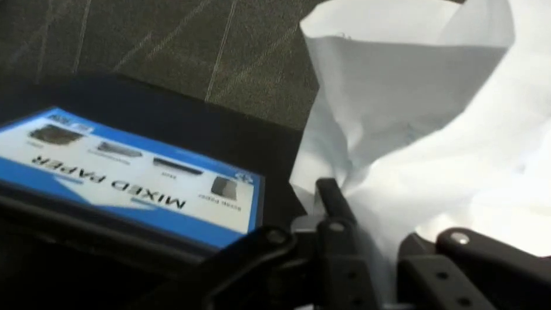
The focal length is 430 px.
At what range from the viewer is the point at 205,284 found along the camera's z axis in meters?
0.100

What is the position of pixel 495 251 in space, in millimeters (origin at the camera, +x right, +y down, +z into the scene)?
(58, 25, 116)

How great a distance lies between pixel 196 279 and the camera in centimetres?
10.2

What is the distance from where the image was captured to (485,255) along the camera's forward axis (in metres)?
0.114

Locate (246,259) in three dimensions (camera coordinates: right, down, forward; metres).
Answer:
(-0.008, 0.027, 0.110)

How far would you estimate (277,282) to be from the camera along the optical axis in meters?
0.119

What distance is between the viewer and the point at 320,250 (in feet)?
0.380

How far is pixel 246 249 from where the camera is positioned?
0.115 m

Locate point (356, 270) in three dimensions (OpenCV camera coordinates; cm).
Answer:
(1.8, 2.7, 10.0)

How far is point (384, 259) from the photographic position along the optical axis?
11.7cm

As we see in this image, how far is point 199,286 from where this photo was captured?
3.89 inches

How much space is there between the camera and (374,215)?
0.134m
